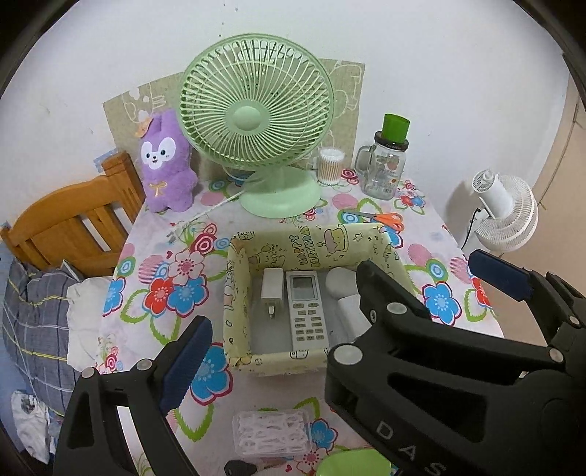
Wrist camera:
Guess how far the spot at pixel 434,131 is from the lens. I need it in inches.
Approximately 19 inches.
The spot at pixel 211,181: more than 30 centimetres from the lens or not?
Yes.
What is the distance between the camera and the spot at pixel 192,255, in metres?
Approximately 0.37 metres.
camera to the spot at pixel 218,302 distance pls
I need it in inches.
Approximately 12 inches.
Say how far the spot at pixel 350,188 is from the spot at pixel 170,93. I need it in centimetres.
Approximately 46 centimetres.
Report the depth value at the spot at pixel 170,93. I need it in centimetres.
Approximately 32 centimetres.
